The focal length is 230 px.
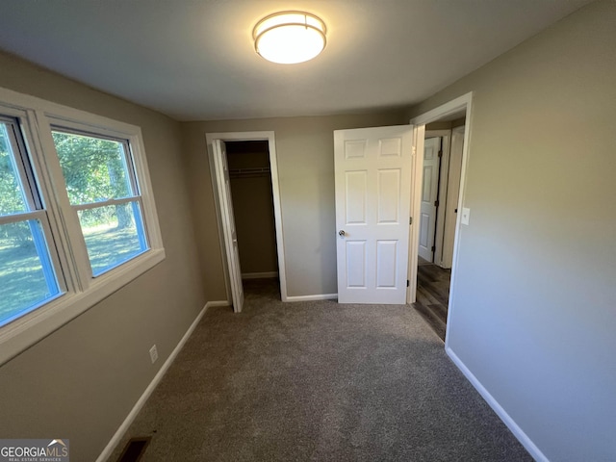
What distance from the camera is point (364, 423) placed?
4.85 feet

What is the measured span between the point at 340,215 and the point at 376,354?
1.42 meters

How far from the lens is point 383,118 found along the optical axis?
2627 mm

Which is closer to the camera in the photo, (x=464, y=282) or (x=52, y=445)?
(x=52, y=445)

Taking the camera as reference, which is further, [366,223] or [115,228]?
[366,223]

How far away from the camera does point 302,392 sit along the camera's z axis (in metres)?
1.72

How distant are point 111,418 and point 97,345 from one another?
18.7 inches

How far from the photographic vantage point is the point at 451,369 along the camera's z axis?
73.4 inches

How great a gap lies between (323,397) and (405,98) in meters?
2.57

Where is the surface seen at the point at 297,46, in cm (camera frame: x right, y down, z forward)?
(-4, -79, 99)

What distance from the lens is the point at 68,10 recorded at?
31.7 inches

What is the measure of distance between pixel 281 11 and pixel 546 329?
1.93 m

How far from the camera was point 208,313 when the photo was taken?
2.85m

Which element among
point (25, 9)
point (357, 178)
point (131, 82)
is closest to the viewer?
point (25, 9)

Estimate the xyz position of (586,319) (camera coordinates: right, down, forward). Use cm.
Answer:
(122, 39, 101)

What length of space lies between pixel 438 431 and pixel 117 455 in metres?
1.91

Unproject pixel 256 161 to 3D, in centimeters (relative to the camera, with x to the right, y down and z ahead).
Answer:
(-79, -107, 354)

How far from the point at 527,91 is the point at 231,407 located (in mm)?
2616

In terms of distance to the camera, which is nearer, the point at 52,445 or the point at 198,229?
the point at 52,445

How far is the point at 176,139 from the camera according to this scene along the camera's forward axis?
8.06 feet

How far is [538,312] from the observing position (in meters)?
1.22

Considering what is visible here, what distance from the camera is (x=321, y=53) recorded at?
3.97ft

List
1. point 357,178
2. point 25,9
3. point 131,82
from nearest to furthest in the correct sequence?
point 25,9 → point 131,82 → point 357,178
